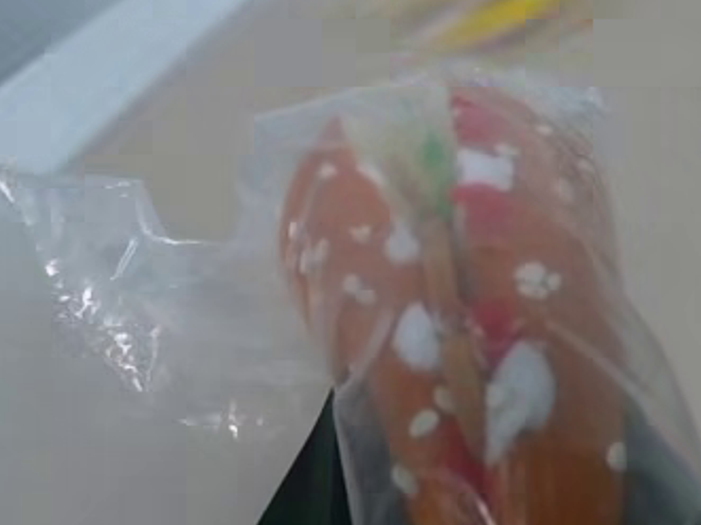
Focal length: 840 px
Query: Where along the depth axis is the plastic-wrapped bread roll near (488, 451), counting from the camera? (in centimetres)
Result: 6.1
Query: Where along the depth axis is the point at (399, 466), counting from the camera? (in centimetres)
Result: 6.3
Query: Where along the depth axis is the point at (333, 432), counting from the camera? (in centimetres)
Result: 6.9
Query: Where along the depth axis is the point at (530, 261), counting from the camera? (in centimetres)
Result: 6.9
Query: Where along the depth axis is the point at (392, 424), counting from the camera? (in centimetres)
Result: 6.4
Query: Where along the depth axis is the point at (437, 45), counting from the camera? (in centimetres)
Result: 45.7
